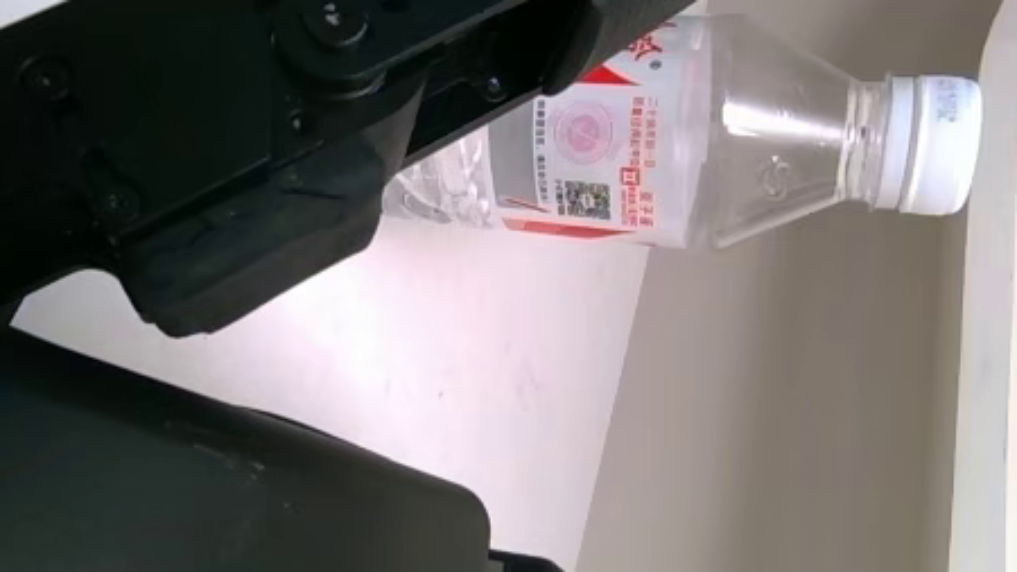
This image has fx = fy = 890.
Suppose wrapping paper unrolled sideways across the frame reached the bottle at pixel (715, 132) first and the white cap at pixel (936, 109) second. Which edge, right or left, did it start at? -> Left.
Suppose the robot is aiming for the white cap at pixel (936, 109) but is positioned above the bottle at pixel (715, 132) by mistake. To fix this, should it move left or right? -> Right.
